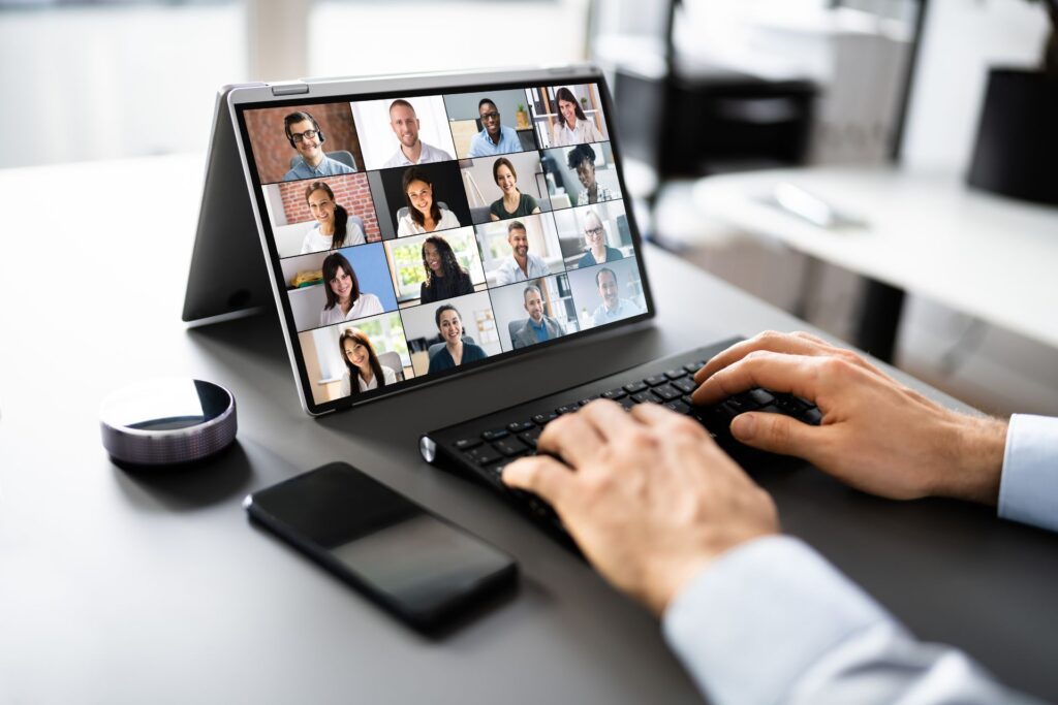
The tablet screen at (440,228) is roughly 24.7 cm across.
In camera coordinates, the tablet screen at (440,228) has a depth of 87.6 cm.
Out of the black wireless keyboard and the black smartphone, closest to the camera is the black smartphone.
